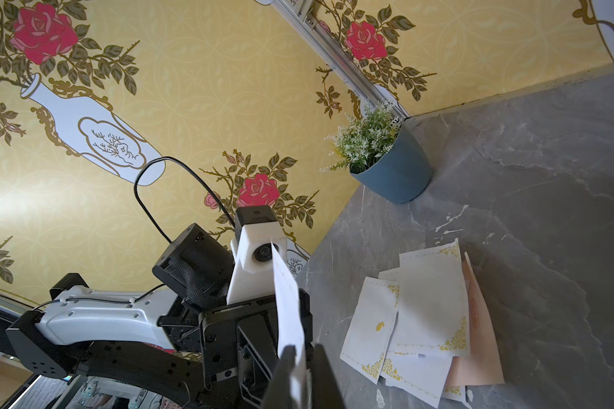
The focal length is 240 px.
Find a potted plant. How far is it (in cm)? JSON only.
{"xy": [382, 154], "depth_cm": 44.8}
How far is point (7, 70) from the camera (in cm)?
55.8
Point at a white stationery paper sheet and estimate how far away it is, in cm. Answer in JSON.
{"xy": [431, 332], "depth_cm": 31.2}
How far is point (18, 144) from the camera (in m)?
0.589
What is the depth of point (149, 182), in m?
0.665
